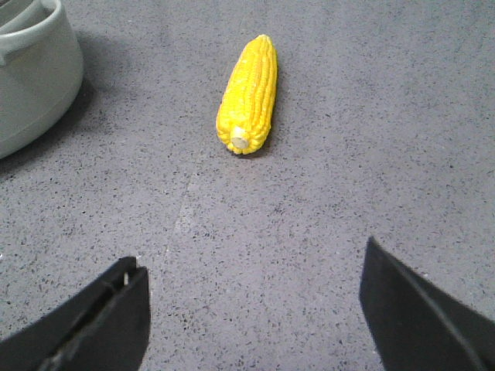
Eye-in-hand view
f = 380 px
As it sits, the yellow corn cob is 47 mm tall.
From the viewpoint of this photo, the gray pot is 334 mm away.
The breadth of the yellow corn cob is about 49 mm.
